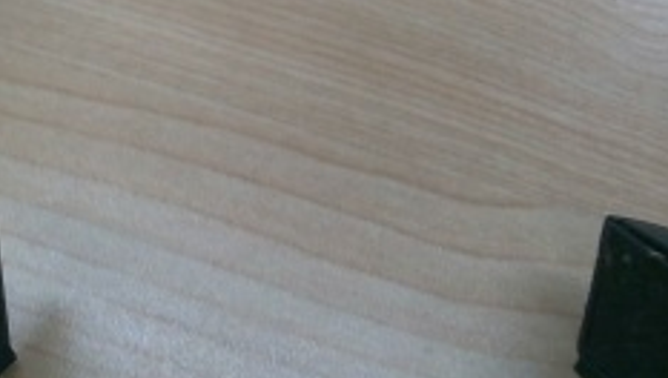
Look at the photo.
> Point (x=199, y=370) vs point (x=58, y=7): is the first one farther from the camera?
no
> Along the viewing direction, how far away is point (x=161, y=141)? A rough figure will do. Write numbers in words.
one hundred fourteen millimetres
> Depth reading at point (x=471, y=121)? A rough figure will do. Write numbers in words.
one hundred twenty-three millimetres
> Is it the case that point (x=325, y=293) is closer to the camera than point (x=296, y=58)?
yes
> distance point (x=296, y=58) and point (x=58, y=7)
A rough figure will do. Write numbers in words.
fifty-three millimetres
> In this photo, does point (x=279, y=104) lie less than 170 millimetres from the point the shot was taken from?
yes
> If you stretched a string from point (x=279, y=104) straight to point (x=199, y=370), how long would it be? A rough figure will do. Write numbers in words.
fifty-three millimetres
